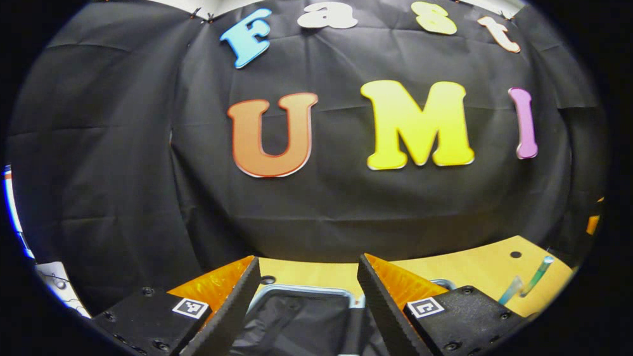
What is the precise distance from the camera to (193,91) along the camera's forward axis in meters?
0.612

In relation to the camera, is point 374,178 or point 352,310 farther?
point 374,178

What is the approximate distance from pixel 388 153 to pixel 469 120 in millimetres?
318

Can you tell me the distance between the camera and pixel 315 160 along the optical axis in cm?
59.5

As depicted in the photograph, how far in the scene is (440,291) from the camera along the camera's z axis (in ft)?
0.251

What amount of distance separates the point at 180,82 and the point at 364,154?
2.620 feet

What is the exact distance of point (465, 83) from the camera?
1.548 ft

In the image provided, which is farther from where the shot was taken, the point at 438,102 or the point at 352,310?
the point at 438,102

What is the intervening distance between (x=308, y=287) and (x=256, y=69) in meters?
0.793

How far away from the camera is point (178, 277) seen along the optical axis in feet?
1.723

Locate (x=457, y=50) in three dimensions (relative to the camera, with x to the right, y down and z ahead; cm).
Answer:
(53.3, -53.6, 45.8)

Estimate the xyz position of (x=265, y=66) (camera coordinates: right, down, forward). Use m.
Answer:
(-0.187, -0.458, 0.611)

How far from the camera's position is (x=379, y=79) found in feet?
1.756

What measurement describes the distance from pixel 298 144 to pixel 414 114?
1.210 ft

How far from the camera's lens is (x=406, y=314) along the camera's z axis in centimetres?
6.4

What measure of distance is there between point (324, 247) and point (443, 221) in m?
0.396

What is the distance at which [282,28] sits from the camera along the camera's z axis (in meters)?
0.581

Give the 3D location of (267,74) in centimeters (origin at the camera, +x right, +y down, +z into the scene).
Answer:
(-17.3, -41.6, 61.1)

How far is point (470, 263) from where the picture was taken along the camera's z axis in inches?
17.58

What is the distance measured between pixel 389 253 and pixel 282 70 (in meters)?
0.788
